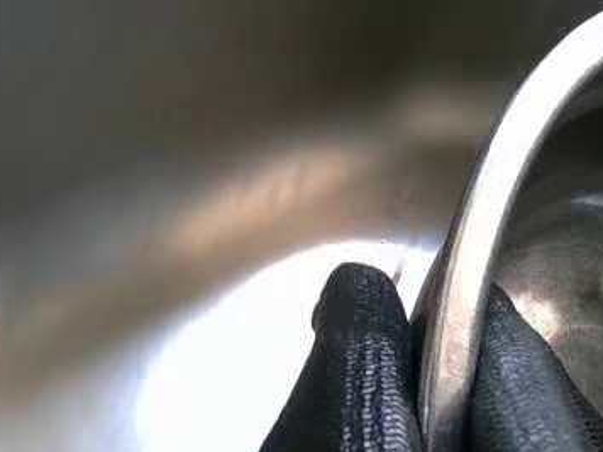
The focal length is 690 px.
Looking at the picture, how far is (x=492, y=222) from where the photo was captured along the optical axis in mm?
77

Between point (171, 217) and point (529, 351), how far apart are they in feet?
0.825

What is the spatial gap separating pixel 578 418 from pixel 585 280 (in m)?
0.087

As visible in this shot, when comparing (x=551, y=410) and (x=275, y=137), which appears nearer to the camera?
(x=551, y=410)

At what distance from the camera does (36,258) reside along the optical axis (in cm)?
28.4

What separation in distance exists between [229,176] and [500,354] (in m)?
0.255

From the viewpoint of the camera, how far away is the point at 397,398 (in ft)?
0.214

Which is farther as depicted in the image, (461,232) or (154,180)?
(154,180)

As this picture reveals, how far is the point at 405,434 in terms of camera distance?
0.204 ft

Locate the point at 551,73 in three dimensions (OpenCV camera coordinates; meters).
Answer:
(0.032, -0.020, 0.087)

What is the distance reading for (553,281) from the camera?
5.52 inches

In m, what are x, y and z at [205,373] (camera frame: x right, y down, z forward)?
(-0.041, 0.063, 0.298)

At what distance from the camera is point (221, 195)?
1.039 feet

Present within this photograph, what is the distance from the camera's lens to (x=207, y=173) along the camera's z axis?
312mm

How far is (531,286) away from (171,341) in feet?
0.644

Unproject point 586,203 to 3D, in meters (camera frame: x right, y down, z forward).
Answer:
(0.059, -0.005, 0.139)

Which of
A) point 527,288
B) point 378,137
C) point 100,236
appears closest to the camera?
point 527,288

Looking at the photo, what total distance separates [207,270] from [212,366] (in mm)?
43

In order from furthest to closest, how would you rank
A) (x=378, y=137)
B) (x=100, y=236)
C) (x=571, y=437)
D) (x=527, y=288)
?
(x=378, y=137) → (x=100, y=236) → (x=527, y=288) → (x=571, y=437)

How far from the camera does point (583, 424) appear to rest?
0.208 feet

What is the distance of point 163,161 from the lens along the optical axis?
0.297 m

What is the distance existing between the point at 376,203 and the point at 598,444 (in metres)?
0.284
